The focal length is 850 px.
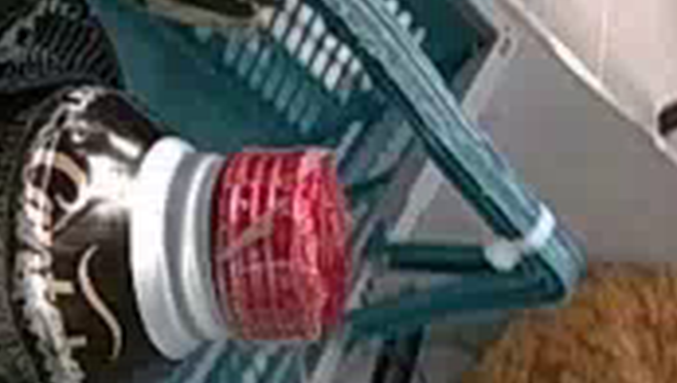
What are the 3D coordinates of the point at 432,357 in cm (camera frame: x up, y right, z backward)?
(-24.3, 13.8, -122.4)

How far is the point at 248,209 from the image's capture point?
0.14 metres

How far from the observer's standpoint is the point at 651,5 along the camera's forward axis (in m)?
1.14

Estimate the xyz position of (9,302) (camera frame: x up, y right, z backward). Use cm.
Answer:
(-1.9, -5.4, -14.4)

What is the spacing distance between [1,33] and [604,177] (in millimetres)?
936

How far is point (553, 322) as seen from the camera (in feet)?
3.34

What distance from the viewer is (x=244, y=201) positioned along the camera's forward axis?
14.6cm

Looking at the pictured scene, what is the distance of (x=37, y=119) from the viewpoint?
0.15 meters

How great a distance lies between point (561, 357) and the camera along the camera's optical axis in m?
0.97

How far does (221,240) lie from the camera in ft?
0.47

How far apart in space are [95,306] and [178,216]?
0.80 inches

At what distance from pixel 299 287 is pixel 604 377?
2.835 feet

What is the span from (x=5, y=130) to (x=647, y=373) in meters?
0.92

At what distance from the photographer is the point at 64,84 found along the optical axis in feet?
0.51

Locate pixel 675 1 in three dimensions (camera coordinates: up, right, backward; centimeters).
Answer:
(27.3, 48.6, -120.9)

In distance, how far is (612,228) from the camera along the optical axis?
41.42 inches
